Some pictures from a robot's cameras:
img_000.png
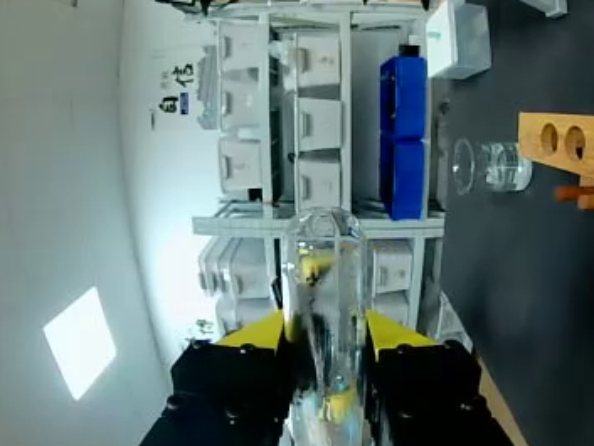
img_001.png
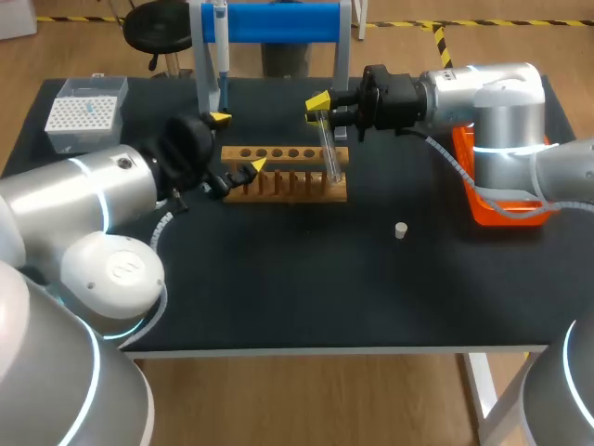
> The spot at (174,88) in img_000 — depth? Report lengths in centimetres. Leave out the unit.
231
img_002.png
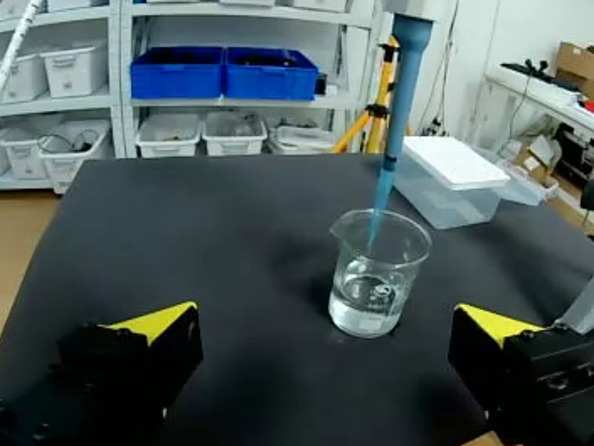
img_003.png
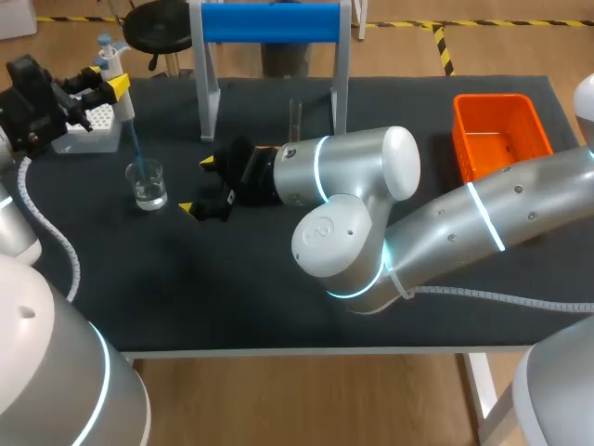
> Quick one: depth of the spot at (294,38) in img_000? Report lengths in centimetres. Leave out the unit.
156
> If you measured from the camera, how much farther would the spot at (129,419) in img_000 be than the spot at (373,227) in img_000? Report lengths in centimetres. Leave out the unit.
59
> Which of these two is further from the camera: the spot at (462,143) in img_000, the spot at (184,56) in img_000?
spot at (184,56) in img_000
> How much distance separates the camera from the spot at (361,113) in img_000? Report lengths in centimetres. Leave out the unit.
222
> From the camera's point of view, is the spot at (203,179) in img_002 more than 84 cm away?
no
